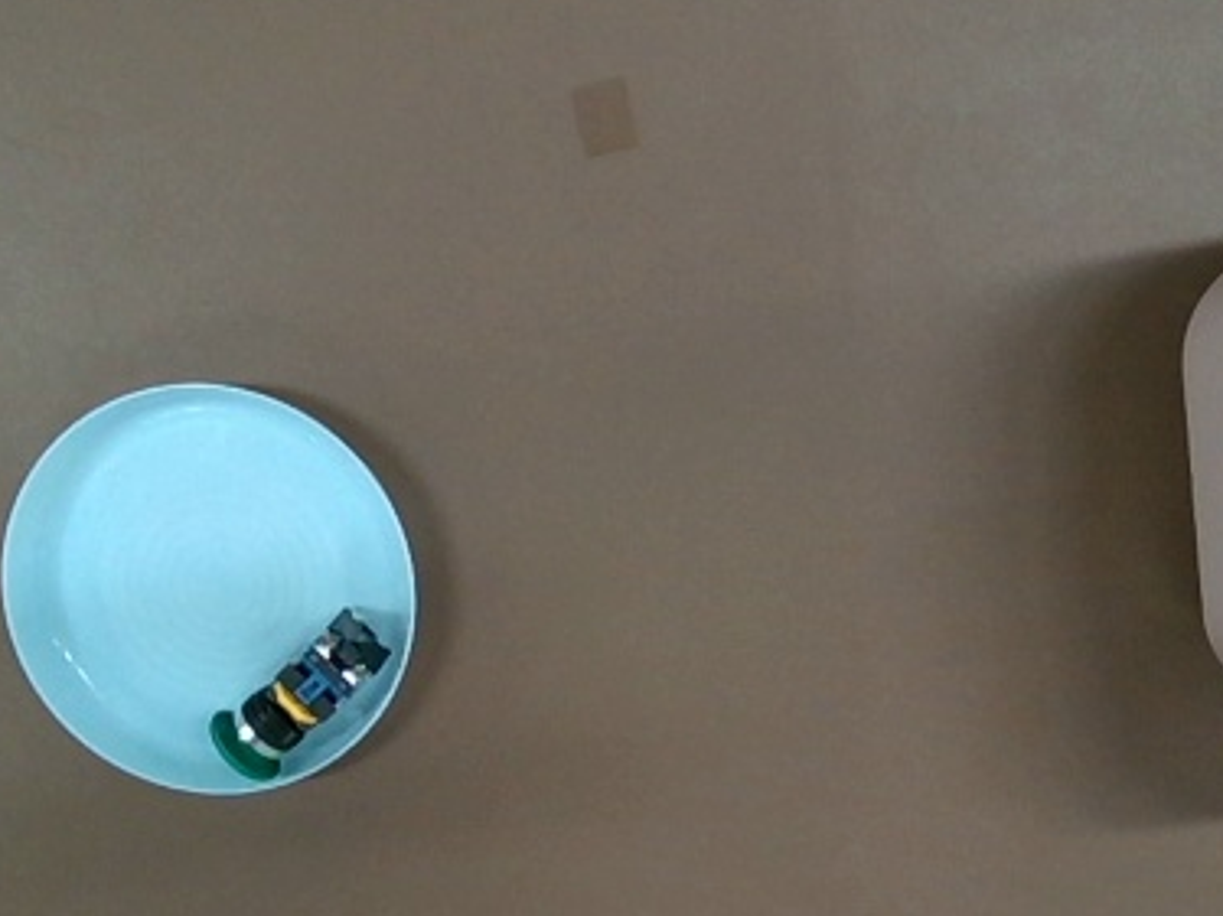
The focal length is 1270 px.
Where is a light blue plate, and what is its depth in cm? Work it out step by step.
Location: (197, 526)
Edge pixels: (58, 440), (358, 739)
Size in the image = sqrt((358 - 58)^2 + (739 - 440)^2) = 424 px
Actual size: about 18.6 cm
Depth = focal length * actual size / size in the image = 1270 * 18.6 / 424 = 55.7 cm
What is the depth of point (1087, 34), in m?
0.521
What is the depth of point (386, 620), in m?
0.567
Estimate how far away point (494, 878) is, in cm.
59.2
